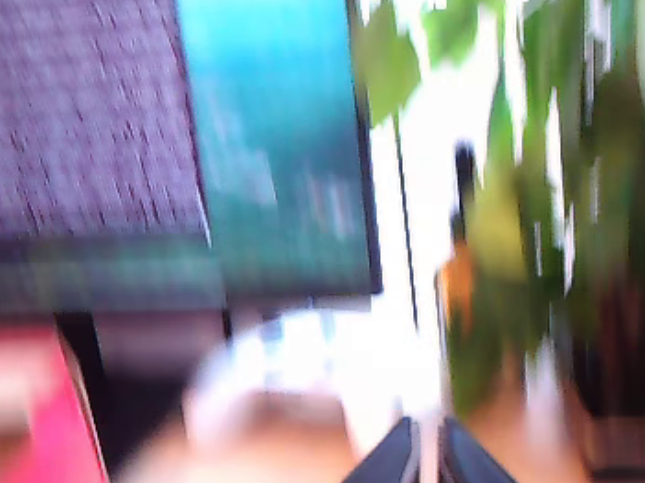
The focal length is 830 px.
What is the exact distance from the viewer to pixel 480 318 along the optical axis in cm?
47.8

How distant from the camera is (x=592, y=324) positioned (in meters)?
0.481

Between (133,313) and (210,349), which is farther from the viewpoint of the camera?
(210,349)

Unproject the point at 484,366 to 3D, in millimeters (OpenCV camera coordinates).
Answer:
(110, 85, 558)

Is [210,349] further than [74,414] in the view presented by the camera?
Yes

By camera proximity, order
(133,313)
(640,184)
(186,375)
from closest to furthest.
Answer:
(640,184), (133,313), (186,375)

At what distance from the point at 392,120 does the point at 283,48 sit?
0.247 feet

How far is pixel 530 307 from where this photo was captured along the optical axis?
18.18 inches

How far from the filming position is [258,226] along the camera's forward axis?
1.640 ft

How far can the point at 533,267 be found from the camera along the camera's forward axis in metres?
0.462

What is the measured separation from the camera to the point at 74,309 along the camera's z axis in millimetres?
549

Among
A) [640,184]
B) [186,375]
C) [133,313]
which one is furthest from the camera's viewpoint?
[186,375]

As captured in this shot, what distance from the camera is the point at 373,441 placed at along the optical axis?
0.546 m

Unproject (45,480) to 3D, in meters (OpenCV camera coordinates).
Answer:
(-0.145, 0.127, 0.460)

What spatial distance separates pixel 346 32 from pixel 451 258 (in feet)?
0.590

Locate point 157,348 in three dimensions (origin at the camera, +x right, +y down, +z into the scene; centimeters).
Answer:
(-14.2, 9.3, 74.5)

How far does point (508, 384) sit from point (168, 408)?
0.266m

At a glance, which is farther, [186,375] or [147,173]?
[186,375]

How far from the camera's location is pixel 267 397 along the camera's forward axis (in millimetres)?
608

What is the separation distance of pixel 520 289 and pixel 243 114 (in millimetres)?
185

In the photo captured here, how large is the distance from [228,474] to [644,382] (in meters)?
0.283

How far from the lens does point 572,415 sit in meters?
0.528

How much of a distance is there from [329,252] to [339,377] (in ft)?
0.404
